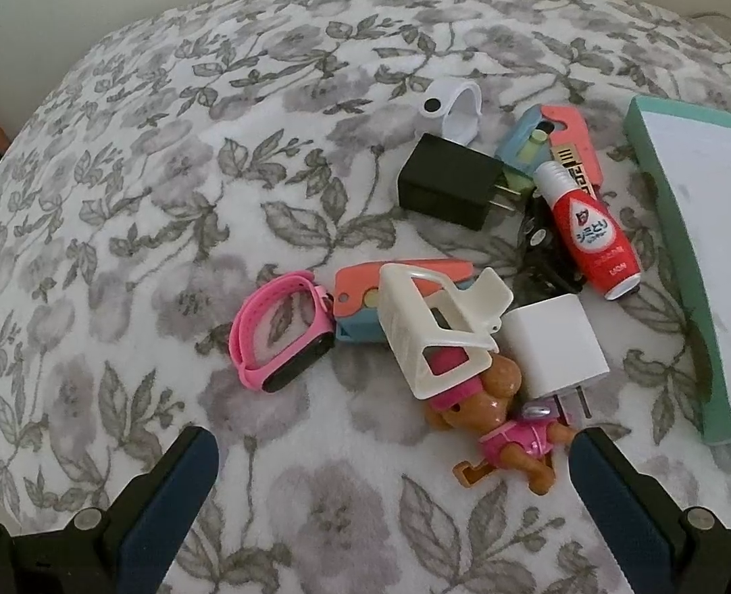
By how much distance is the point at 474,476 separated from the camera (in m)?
0.169

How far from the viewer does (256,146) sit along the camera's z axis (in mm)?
295

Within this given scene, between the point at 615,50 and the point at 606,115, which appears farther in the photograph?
the point at 615,50

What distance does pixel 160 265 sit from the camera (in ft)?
0.861

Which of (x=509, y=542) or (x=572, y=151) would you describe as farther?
(x=572, y=151)

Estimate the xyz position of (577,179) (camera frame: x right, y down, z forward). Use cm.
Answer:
(11.3, -6.4, 19.6)

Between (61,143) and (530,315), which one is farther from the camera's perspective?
(61,143)

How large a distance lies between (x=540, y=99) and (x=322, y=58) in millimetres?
198

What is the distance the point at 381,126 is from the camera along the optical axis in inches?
10.85

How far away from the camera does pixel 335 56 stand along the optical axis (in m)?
0.335

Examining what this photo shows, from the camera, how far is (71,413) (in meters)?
0.226

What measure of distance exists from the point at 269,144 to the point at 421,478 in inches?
9.78

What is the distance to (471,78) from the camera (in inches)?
11.34

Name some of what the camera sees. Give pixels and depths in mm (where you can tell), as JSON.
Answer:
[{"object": "white charger", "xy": [556, 355], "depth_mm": 166}, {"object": "floral blanket", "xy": [137, 226], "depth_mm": 285}, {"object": "pink watch", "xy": [275, 341]}, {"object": "white plastic holder", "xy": [434, 334], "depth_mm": 143}, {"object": "white strap", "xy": [455, 108]}, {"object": "brown toy dog", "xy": [502, 422], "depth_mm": 160}]

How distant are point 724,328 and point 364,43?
369mm

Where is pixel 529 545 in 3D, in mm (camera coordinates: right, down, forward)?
(74, 113, 154)

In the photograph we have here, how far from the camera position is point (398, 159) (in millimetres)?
263

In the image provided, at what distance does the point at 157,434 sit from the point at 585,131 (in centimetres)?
32.3
